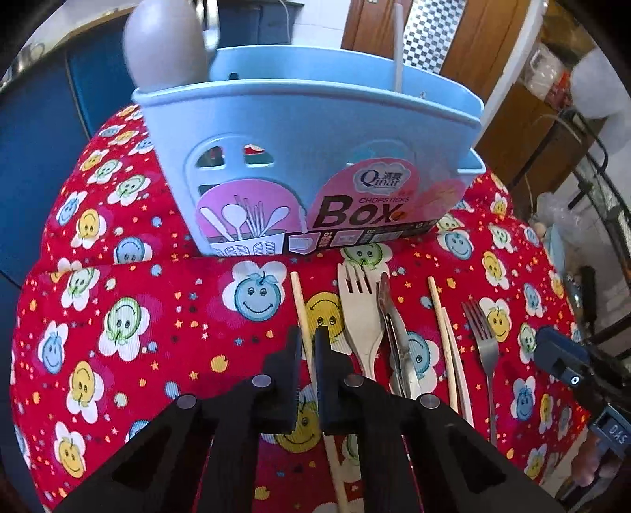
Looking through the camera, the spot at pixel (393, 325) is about 130 mm away.
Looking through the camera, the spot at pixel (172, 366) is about 107 mm away.
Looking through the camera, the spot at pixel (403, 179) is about 108 mm away.
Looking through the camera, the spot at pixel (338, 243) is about 157 mm away.
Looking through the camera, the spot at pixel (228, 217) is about 109 mm away.
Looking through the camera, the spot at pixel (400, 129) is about 79 mm away.
